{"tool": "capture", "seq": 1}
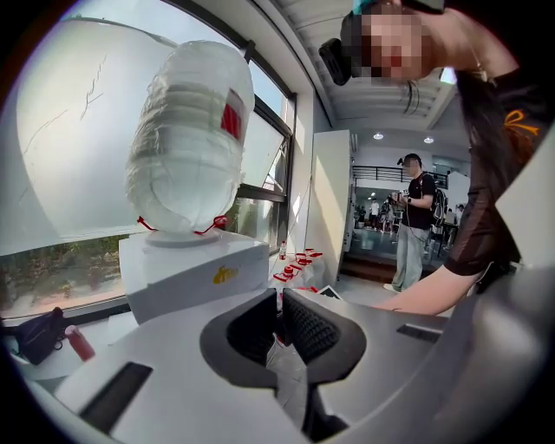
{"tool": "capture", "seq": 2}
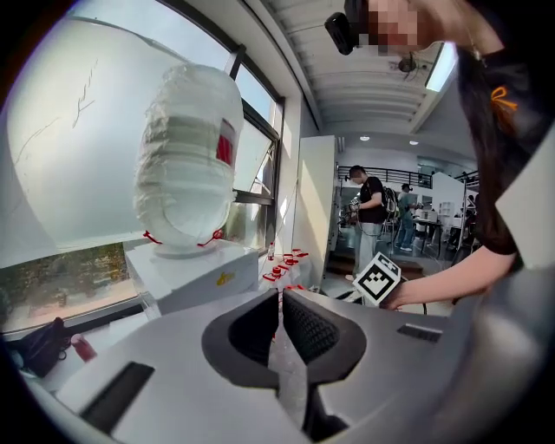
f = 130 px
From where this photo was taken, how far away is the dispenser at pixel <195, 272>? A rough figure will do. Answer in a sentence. The distance from the camera to the dispenser at pixel <195, 272> comes out to 0.2 meters.
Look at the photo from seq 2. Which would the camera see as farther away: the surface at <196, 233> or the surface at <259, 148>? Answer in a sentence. Of the surface at <196, 233> and the surface at <259, 148>, the one with the larger depth is the surface at <259, 148>.
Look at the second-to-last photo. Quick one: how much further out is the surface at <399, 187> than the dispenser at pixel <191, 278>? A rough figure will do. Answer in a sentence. The depth of the surface at <399, 187> minus the depth of the dispenser at pixel <191, 278> comes out to 4.5 meters.
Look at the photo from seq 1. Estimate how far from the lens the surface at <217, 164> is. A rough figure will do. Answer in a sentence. The range from the camera to the surface at <217, 164> is 0.2 meters.
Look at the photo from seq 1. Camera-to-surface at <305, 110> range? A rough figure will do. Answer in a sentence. From where the picture was taken, the surface at <305, 110> is about 1.3 meters away.
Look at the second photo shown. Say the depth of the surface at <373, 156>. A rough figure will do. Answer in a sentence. The surface at <373, 156> appears at a camera distance of 5.0 meters.
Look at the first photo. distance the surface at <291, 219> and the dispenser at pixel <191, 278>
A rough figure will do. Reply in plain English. Straight-line distance, the surface at <291, 219> to the dispenser at pixel <191, 278>: 1.4 meters.
